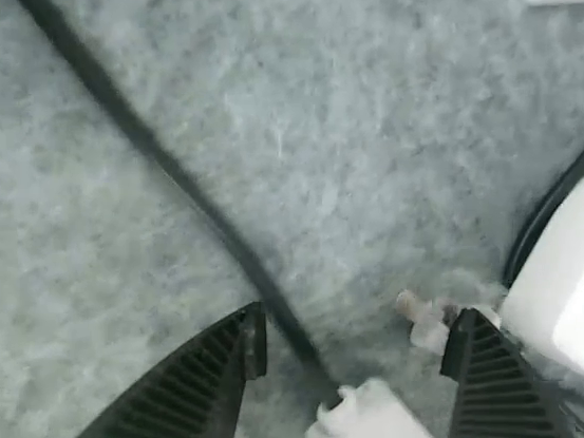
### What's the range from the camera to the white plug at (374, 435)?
approx. 4.8 inches

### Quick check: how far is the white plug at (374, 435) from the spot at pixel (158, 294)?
approx. 2.6 inches

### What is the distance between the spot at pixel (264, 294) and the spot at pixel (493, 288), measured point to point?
approx. 2.8 inches

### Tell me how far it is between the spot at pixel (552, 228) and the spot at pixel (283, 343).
approx. 3.2 inches

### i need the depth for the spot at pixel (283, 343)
approx. 5.2 inches

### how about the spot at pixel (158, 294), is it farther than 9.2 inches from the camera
no

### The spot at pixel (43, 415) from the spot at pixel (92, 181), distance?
approx. 2.5 inches

